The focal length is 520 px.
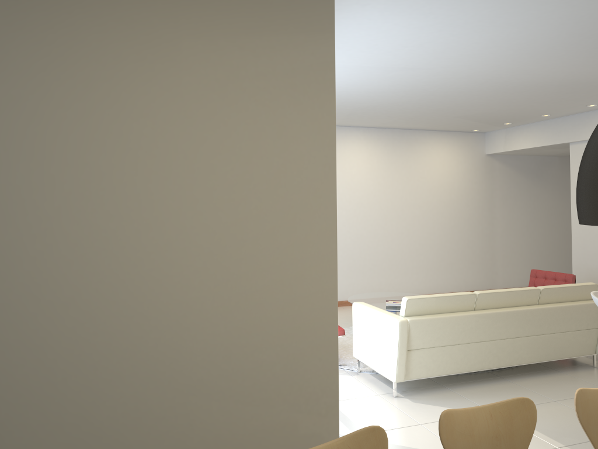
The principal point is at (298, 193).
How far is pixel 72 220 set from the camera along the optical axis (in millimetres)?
2350

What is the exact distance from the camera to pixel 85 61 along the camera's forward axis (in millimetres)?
2386

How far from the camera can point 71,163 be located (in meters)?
2.35

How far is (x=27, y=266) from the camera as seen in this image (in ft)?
7.50

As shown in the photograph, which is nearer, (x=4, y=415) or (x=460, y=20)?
(x=4, y=415)

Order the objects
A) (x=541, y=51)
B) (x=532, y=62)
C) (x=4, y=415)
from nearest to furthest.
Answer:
(x=4, y=415)
(x=541, y=51)
(x=532, y=62)

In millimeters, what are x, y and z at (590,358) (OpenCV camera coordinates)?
(3345, 1880, 5928)

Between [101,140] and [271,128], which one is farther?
[271,128]

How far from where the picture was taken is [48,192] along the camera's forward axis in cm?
232

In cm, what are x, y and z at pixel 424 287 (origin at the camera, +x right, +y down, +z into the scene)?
(235, 176, 968)

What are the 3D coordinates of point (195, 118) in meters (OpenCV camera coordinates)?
(-0.51, -0.37, 2.55)

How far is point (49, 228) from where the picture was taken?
2.32 meters

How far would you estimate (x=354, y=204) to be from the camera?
30.3ft

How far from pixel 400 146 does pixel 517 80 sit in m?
3.72

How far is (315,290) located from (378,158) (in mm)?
6938

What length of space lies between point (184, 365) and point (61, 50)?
158cm

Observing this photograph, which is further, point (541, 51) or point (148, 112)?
point (541, 51)

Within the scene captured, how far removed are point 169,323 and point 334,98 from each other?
4.70 ft

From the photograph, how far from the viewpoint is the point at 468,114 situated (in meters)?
8.16

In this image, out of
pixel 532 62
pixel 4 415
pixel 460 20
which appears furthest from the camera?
pixel 532 62

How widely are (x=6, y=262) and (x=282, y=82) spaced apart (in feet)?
5.09

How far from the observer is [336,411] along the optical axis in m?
2.76

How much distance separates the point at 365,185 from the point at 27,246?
746cm
